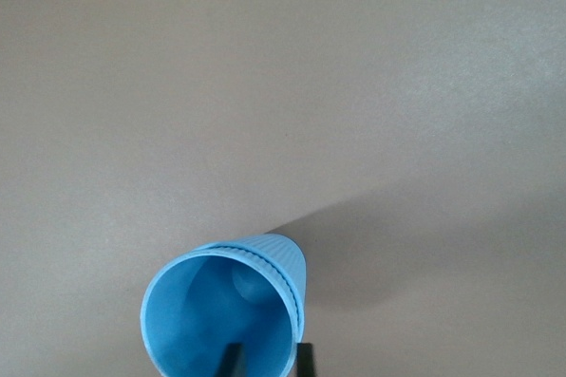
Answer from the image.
Tell me if the cup is further right than the fingers.
nope
Determine if the end effector, advanced 20 centimetres along its pointing direction, would still be short of the cup.
nope
Give the vertical distance between the gripper's pointing direction and the cup in the hand-mounted camera view.
up by 0.5 centimetres
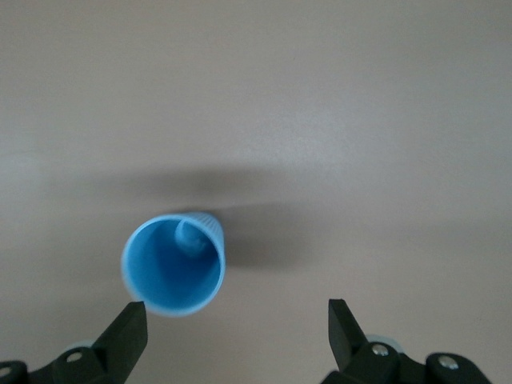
Tell me if the cup is further right than the fingers.
nope
Determine if the end effector, advanced 32 centimetres along its pointing direction, would still be short of the cup.
nope
